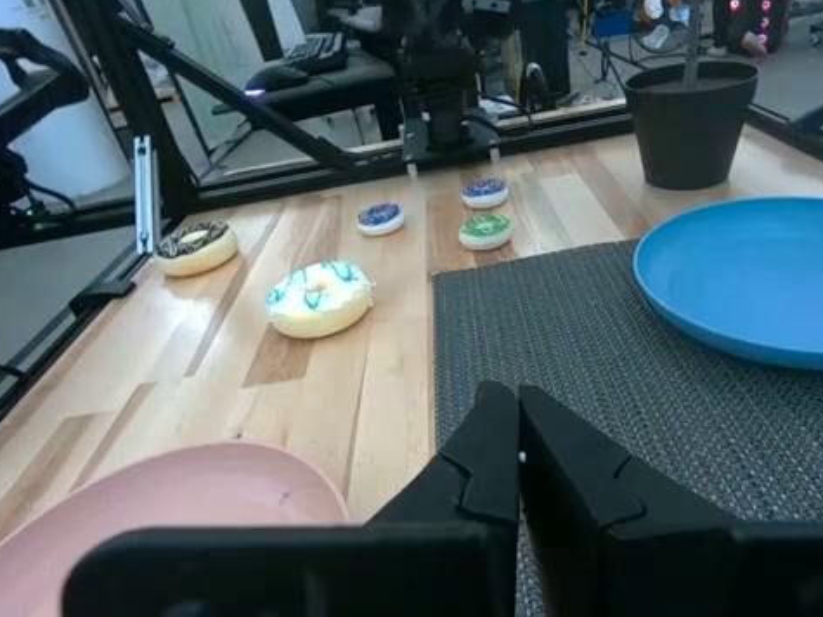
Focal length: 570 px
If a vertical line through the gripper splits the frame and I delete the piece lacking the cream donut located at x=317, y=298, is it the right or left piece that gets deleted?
right

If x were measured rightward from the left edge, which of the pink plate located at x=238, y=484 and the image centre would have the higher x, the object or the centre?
the centre

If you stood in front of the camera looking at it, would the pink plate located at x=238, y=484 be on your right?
yes

